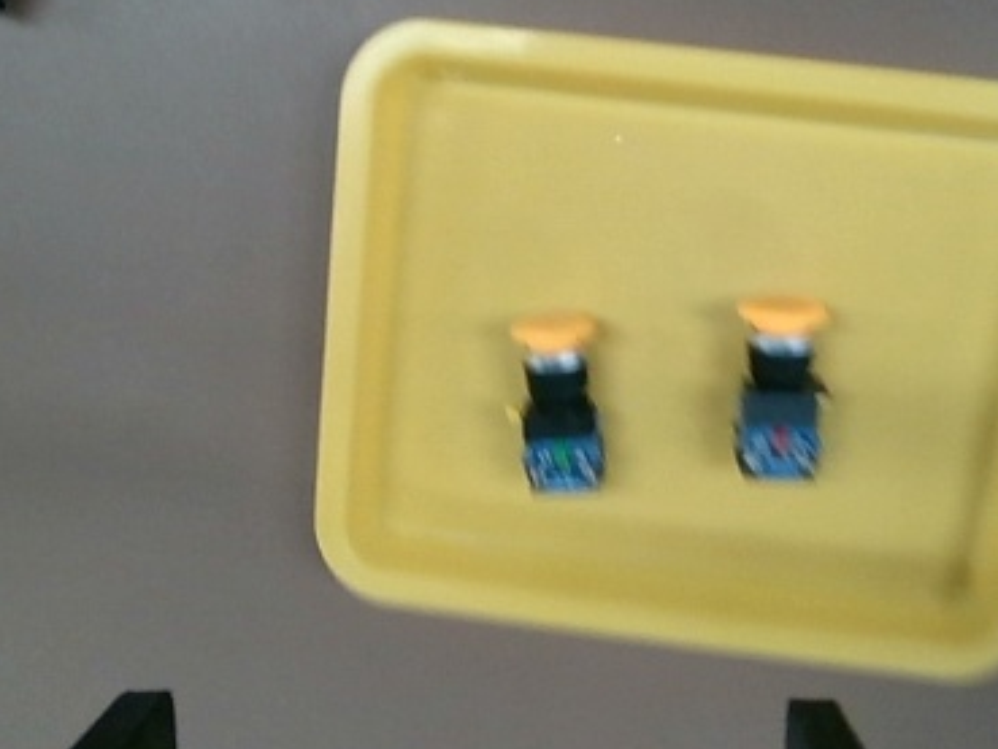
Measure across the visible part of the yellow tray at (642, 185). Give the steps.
True span ≈ 26.5 cm
Edges: (681, 642), (748, 56)
Span in pixels = √((748 - 681)² + (642 - 56)²) = 590 px
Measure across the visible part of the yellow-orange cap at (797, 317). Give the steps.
True span ≈ 3.7 cm
Edges: (742, 317), (828, 317)
Span in pixels = 828 - 742 = 86 px
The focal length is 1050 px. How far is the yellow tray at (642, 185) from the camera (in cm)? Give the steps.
Distance = focal length · true span / span in pixels = 1050 · 26.5 / 590 = 47.2 cm
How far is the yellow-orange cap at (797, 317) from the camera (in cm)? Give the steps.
Distance = focal length · true span / span in pixels = 1050 · 3.7 / 86 = 45.2 cm
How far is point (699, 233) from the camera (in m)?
0.475
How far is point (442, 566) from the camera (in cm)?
50.3
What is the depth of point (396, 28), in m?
0.440
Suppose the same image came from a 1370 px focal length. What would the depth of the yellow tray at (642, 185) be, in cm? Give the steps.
Distance = focal length · true span / span in pixels = 1370 · 26.5 / 590 = 61.5 cm
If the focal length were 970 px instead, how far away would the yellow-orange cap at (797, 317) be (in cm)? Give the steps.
Distance = focal length · true span / span in pixels = 970 · 3.7 / 86 = 41.7 cm
